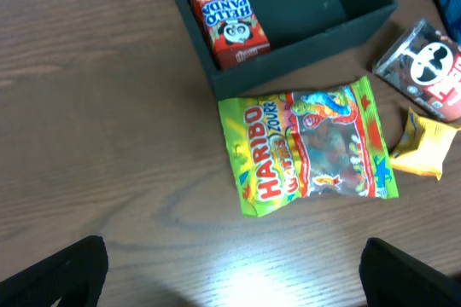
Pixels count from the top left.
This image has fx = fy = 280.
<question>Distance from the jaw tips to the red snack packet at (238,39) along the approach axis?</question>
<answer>24.5 centimetres or so.</answer>
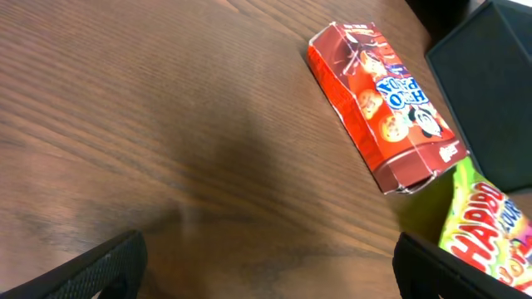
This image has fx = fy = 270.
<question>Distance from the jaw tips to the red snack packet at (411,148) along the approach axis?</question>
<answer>10.1 centimetres or so.</answer>
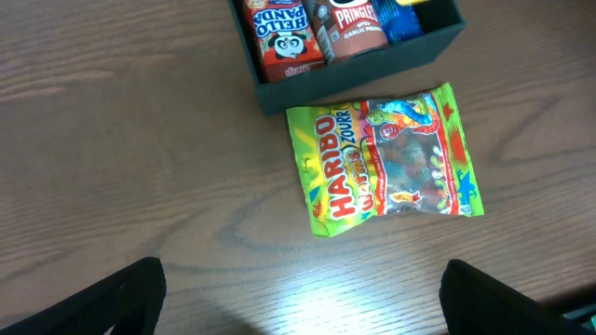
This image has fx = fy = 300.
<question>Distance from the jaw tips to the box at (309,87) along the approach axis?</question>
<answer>22.4 centimetres or so.</answer>
